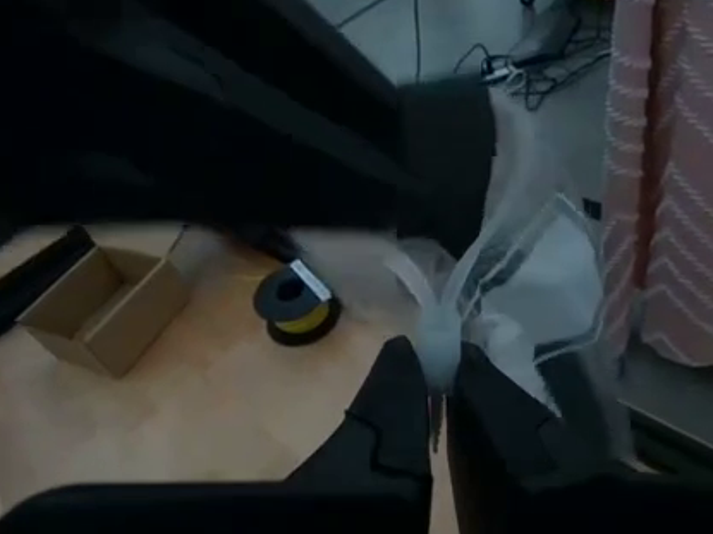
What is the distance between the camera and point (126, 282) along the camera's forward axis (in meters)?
0.58

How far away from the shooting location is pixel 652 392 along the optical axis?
1.06m

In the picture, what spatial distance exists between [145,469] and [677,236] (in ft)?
2.81

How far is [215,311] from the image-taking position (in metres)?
0.53

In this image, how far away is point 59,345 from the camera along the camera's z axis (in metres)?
0.50

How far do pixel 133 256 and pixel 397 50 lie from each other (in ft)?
8.03

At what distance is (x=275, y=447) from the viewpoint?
0.40m

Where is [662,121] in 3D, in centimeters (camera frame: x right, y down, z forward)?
(46.2, -22.0, 82.6)

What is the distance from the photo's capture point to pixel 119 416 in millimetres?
461

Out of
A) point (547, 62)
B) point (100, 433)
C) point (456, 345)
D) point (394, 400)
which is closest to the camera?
point (394, 400)

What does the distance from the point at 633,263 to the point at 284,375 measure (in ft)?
2.64

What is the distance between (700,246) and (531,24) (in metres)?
1.98

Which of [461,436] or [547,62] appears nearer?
[461,436]

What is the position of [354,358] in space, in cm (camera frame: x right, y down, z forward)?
(-0.1, 7.2, 43.9)

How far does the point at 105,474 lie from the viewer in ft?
1.38

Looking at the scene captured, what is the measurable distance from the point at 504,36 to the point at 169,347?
2.45 meters

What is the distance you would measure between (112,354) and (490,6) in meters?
2.85

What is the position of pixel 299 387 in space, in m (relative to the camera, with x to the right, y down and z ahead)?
(-0.044, 0.093, 0.432)

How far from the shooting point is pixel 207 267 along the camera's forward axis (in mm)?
580

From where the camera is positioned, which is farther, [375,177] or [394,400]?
[375,177]

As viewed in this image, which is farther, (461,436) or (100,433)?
(100,433)

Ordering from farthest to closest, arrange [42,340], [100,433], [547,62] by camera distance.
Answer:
[547,62] > [42,340] > [100,433]

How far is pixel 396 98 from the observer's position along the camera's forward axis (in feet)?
0.39
